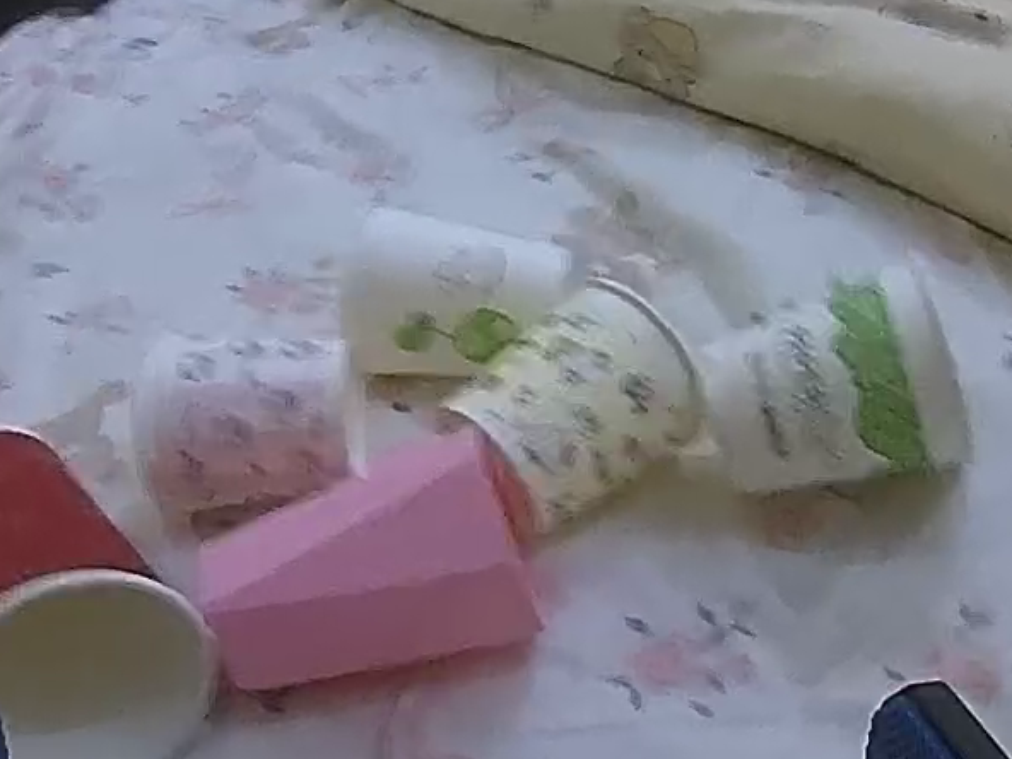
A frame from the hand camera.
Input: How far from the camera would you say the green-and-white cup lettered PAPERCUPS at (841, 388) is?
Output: Approximately 31.0 cm.
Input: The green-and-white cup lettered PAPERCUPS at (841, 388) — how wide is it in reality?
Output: Looks like 5.8 cm.
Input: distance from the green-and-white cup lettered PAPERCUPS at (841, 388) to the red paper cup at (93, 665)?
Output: Somewhere around 24.4 cm.
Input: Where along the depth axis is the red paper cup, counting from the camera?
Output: It's roughly 29.8 cm from the lens.
